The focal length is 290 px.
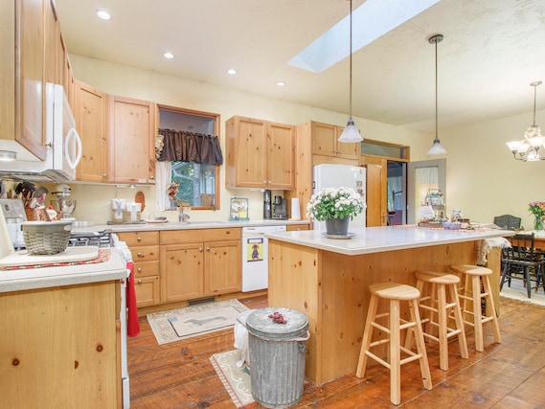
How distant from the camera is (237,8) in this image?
2564mm

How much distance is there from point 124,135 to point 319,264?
270 cm

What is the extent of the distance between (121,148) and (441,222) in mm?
3572

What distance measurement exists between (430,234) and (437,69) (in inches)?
95.3

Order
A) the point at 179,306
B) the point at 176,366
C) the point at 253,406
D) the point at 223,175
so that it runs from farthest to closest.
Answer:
1. the point at 223,175
2. the point at 179,306
3. the point at 176,366
4. the point at 253,406

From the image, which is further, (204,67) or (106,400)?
(204,67)

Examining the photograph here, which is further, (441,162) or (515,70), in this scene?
(441,162)

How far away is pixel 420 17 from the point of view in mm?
2687

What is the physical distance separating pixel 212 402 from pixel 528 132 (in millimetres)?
5290

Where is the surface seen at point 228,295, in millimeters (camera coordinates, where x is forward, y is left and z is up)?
(3676, 551, -1139)

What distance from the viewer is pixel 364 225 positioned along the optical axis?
4570 millimetres

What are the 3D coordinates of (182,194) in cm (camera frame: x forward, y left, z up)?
(403, 123, 13)

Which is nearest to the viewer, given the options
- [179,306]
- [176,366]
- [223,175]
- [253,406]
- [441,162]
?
[253,406]

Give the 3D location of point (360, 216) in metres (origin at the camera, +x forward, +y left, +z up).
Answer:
(4.50, -1.35, -0.19)

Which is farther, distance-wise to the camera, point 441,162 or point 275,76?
point 441,162

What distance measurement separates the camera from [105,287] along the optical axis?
114cm

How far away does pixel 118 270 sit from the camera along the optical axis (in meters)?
1.15

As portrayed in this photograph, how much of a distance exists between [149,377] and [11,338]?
4.10ft

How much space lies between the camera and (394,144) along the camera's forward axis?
6.23m

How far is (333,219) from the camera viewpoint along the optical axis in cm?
209

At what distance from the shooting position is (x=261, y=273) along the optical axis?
3800mm

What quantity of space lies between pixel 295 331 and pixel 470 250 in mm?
2190

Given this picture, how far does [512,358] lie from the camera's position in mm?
2258
